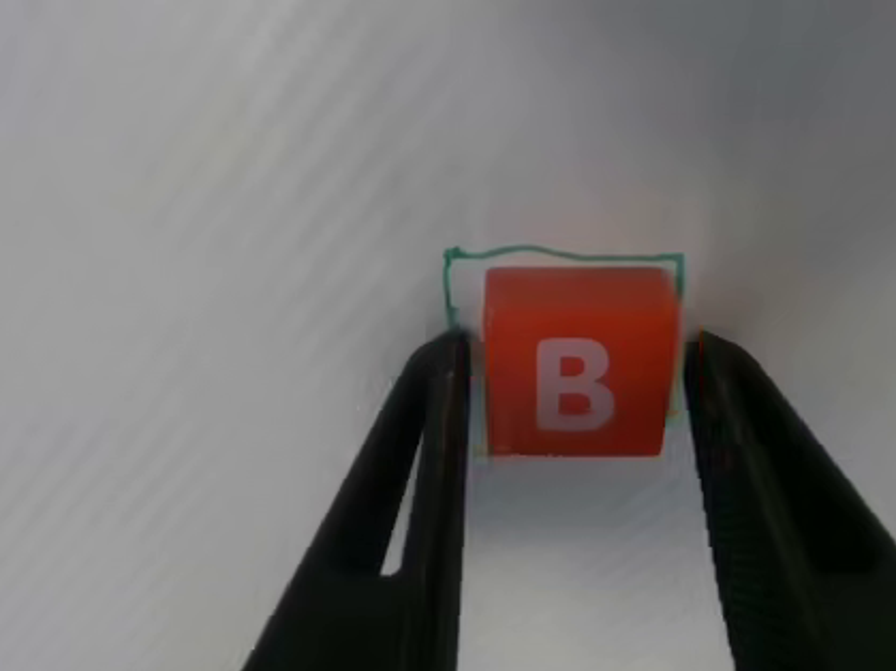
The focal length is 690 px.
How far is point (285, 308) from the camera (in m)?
0.120
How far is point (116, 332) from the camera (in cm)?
12.2
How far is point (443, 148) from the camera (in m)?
0.105
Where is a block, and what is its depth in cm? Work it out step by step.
Location: (582, 321)
Edges: (486, 362), (676, 362)
Size in pixels = 676 - 486 = 190 px
True size: about 3.0 cm
Distance = focal length * true size / size in pixels = 690 * 3.0 / 190 = 10.9 cm
